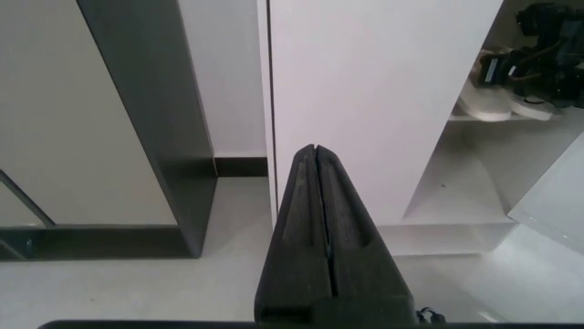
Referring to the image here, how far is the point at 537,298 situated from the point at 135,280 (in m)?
0.843

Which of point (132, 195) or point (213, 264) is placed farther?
point (213, 264)

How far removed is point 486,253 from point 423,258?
15.0cm

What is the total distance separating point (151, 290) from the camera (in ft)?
2.041

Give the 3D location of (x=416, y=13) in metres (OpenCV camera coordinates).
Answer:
(0.130, -0.156, 0.300)

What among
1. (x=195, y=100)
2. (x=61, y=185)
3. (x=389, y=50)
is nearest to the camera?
(x=389, y=50)

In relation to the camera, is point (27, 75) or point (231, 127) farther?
point (231, 127)

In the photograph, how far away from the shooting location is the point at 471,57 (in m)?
0.332

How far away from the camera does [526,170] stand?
1.717 ft

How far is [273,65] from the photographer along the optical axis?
0.338 m

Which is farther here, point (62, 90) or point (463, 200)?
point (463, 200)

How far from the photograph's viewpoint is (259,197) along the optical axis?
798 mm

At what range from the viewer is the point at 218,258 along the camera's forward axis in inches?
26.46

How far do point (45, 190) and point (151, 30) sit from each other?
0.315 metres

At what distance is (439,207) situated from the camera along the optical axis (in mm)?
588

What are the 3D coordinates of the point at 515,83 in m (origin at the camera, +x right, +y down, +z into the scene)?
(0.318, -0.117, 0.413)

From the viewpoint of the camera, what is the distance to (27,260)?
66.5 centimetres

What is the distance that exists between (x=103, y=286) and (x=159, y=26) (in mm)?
534

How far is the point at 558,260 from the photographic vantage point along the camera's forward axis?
0.664 meters

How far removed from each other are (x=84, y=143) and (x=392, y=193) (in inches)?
18.63

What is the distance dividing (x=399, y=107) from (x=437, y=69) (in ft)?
0.197

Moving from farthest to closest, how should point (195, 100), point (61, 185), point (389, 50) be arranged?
point (195, 100) → point (61, 185) → point (389, 50)

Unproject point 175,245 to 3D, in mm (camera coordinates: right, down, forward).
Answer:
(-246, 170, 654)
